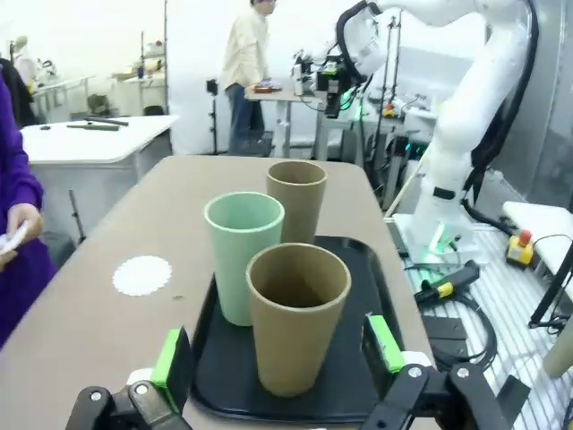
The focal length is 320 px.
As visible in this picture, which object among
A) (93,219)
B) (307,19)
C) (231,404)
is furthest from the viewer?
(307,19)

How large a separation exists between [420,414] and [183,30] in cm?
335.4

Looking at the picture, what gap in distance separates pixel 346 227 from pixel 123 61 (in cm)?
466.4

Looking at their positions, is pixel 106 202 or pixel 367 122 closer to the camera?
pixel 367 122

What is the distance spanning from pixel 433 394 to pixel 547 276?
918 mm

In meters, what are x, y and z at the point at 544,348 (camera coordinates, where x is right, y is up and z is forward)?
(0.574, -0.277, 0.501)

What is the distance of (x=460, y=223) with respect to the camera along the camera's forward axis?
0.746 metres

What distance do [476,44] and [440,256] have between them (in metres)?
3.027

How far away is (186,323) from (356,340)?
0.728ft

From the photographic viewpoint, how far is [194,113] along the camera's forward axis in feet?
10.131

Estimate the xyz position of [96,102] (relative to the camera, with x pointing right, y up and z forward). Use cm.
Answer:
(-223.9, 142.7, 329.3)

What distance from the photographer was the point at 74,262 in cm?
49.0

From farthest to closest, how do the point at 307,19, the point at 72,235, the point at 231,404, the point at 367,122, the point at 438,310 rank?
the point at 307,19, the point at 72,235, the point at 367,122, the point at 438,310, the point at 231,404

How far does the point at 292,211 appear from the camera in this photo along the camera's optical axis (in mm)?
425

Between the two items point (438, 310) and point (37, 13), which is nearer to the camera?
point (438, 310)

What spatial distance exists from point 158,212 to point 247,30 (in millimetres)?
1933

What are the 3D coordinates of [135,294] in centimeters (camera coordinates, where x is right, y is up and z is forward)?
(-21.8, -10.9, 44.3)

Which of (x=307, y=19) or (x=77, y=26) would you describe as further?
(x=77, y=26)

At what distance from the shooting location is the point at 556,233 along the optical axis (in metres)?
0.770

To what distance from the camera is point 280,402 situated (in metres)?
0.308

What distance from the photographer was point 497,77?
538 mm

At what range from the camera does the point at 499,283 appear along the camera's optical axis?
26.91 inches

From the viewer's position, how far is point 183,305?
0.433 metres
